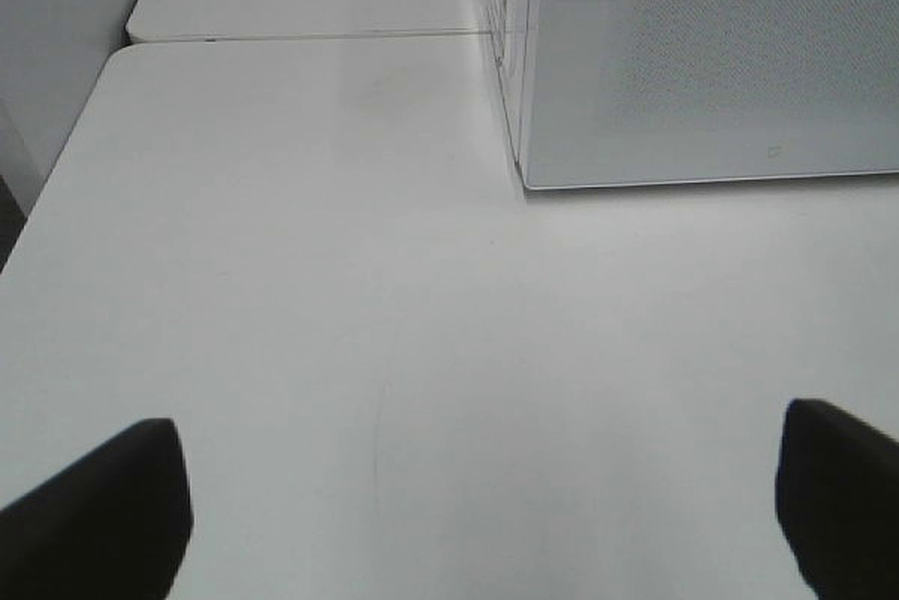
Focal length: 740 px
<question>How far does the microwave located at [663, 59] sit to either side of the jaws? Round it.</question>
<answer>5 inches right</answer>
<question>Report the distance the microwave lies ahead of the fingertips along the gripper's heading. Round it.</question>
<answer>15 inches</answer>
